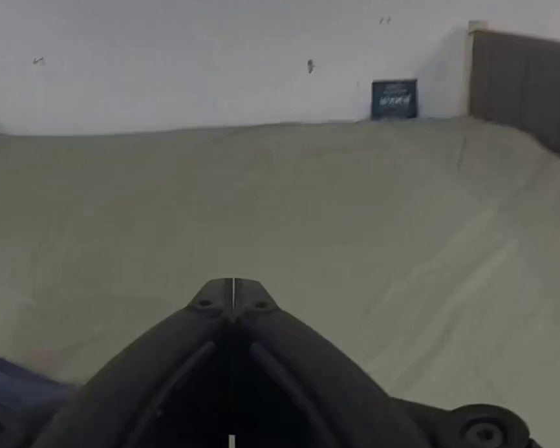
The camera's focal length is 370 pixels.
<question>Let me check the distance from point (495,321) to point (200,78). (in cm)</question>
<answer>106.5 centimeters</answer>
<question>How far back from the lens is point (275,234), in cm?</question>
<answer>61.0 centimeters</answer>
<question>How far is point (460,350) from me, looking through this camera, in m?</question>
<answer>0.399 meters</answer>
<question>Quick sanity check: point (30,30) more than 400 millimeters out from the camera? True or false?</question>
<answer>true</answer>
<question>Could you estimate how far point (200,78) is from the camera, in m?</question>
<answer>1.114 meters</answer>
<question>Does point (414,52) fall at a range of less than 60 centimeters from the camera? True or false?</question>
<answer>false</answer>
